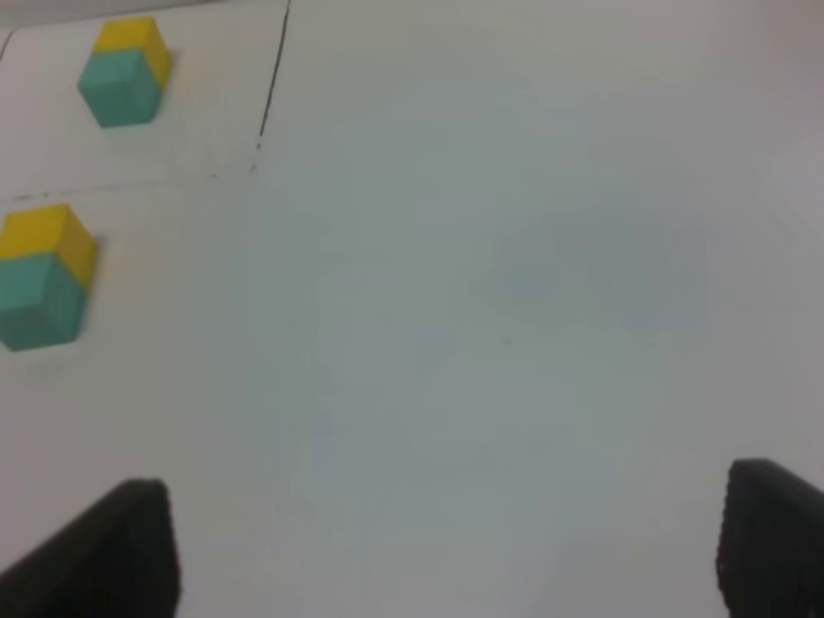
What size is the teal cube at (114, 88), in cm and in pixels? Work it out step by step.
Real size ≈ 5.5 cm
Endpoints: (82, 92), (157, 83)
Apparent size = √((157 - 82)² + (92 - 83)²) = 76 px
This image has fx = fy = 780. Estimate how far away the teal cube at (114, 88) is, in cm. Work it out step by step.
Depth = focal length · real size / apparent size = 780 · 5.5 / 76 = 56.4 cm
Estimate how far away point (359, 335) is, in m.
0.44
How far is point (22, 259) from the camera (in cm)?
46.2
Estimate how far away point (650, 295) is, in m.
0.43
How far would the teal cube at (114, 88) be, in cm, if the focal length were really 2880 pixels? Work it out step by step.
Depth = focal length · real size / apparent size = 2880 · 5.5 / 76 = 208.4 cm
